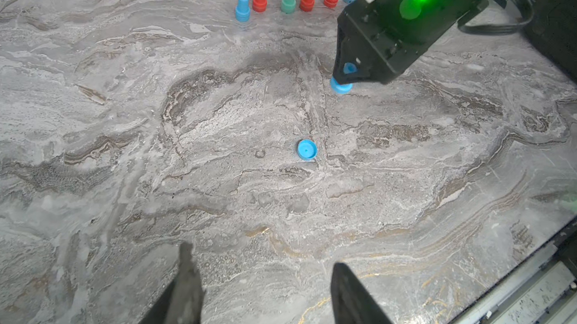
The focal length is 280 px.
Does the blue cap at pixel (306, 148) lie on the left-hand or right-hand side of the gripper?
right
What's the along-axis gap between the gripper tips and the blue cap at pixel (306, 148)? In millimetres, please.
259 millimetres
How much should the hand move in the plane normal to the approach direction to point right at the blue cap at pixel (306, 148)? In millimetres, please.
55 millimetres right / 111 millimetres down
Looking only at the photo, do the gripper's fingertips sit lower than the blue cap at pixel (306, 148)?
yes
